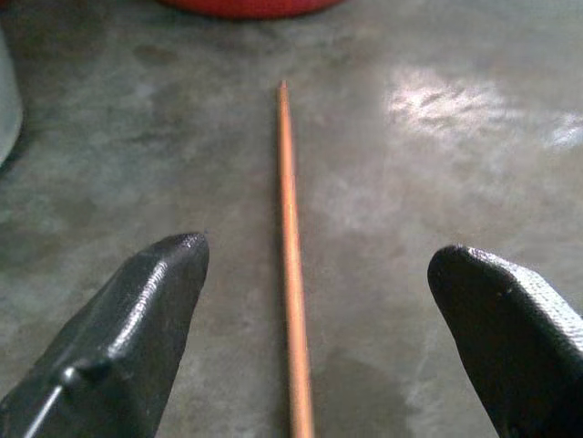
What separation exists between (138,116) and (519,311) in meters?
0.237

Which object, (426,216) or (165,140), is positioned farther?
(165,140)

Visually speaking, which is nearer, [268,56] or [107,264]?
[107,264]

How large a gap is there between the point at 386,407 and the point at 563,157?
0.179m

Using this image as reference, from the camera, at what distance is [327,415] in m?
0.131

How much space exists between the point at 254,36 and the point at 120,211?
0.617 feet

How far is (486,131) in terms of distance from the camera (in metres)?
0.227

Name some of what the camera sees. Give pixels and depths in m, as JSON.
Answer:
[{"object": "chopstick", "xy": [289, 246], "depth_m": 0.172}]

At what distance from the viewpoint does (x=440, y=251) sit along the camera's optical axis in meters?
0.099

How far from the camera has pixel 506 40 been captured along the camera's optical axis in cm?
29.6

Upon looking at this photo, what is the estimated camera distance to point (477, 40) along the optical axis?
29.6 cm

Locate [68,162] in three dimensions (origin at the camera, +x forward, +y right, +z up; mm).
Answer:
(211, -129, 32)

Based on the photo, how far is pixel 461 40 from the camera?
296 mm

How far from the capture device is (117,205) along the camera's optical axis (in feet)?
0.630

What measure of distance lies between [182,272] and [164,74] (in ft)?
0.759

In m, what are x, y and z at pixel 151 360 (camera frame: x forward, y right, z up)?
(0.065, -0.025, -0.025)

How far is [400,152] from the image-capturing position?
8.49 inches

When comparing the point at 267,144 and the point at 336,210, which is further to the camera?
the point at 267,144
